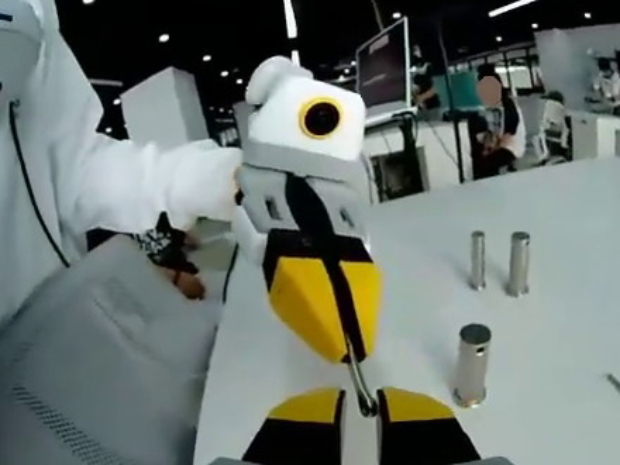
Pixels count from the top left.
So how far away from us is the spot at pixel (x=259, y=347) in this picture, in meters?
0.29 meters

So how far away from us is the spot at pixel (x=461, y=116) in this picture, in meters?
1.59 meters

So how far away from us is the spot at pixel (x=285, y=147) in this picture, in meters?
0.18 meters

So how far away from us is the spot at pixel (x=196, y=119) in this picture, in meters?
4.48 meters

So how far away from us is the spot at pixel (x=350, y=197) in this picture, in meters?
0.20 meters

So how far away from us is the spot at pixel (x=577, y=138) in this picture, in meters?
2.07 meters

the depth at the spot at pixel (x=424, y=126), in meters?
1.97 meters

